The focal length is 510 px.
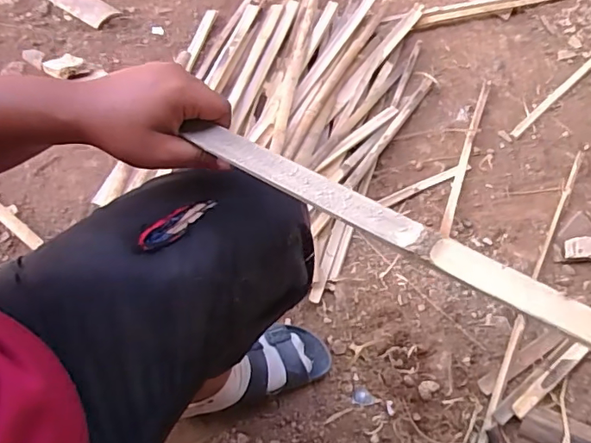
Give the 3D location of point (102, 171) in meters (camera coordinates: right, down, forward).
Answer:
(-0.374, -0.098, 1.007)

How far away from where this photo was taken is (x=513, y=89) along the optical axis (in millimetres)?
1273

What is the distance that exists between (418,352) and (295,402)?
0.231m

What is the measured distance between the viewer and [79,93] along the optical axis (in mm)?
402

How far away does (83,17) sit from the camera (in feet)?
4.105

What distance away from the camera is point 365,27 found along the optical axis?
1275 millimetres

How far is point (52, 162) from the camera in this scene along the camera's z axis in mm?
1007

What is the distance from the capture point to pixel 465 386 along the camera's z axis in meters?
0.855

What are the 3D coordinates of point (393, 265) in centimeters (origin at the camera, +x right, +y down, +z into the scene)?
(18.6, 8.4, 96.4)

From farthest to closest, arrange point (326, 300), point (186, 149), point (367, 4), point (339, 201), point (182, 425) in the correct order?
point (367, 4) > point (326, 300) > point (182, 425) > point (186, 149) > point (339, 201)

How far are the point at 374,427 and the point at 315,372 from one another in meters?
0.123

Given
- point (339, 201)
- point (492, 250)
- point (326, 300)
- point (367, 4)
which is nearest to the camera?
point (339, 201)

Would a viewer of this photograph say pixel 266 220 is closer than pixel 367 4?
Yes

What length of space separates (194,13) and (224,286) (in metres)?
1.051

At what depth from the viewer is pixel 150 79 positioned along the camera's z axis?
0.412 metres

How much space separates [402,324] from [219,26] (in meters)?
0.856

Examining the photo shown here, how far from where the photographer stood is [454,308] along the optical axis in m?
0.932

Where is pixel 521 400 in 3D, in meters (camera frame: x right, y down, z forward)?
(0.368, 0.292, 0.828)

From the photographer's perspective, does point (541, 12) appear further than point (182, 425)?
Yes

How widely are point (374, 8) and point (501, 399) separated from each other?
0.987 metres

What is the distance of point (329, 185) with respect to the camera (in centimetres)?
38.9

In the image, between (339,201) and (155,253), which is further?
(155,253)

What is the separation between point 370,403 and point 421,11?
3.451ft
